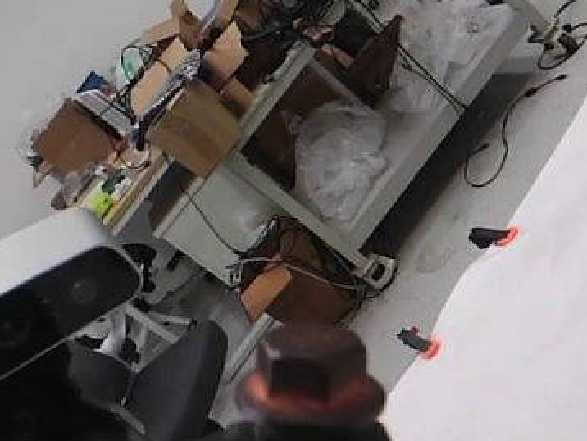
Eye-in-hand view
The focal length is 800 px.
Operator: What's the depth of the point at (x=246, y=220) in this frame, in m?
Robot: 2.432 metres
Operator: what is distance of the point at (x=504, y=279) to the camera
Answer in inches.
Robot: 27.4 inches
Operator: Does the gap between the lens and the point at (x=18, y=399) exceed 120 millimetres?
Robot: yep
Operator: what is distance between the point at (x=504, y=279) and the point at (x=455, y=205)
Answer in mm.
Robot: 1554 millimetres
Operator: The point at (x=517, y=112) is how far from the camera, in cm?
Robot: 225.3 centimetres
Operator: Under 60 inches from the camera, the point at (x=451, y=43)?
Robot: nope
